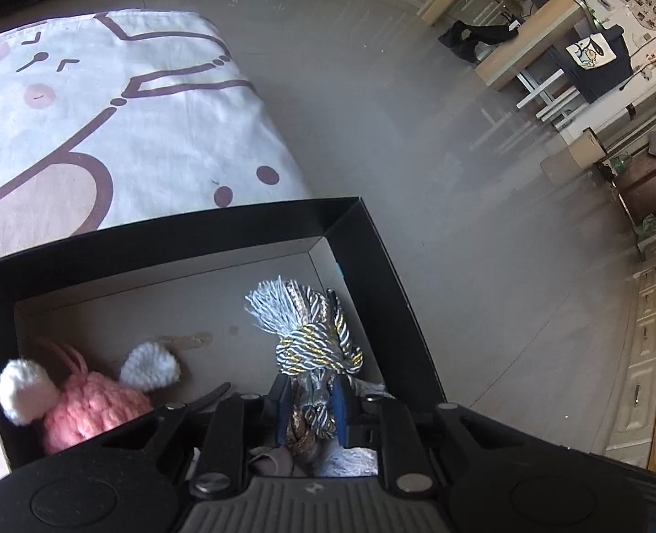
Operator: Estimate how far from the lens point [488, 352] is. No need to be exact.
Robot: Estimated at 555 millimetres.
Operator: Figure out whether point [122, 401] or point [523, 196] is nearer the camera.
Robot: Closer: point [122, 401]
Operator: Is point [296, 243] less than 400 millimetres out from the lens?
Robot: yes
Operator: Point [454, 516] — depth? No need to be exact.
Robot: I'd estimate 46 millimetres.
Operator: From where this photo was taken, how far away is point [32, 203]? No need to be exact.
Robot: About 159 millimetres.
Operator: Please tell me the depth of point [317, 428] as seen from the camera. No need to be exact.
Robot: Looks like 156 millimetres.
